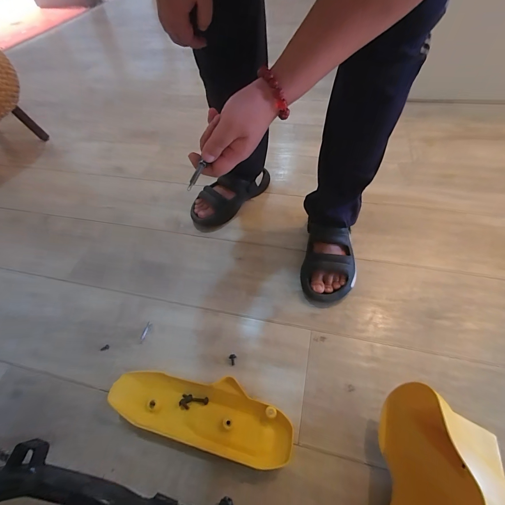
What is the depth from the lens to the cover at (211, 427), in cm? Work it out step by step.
Edges: (112, 385), (292, 449)
Physical size across the view: about 32.6 cm
Size in the image = sqrt((292 - 112)^2 + (449 - 385)^2) = 191 px
Focal length: about 280 px
Depth = focal length * physical size / size in the image = 280 * 32.6 / 191 = 47.8 cm
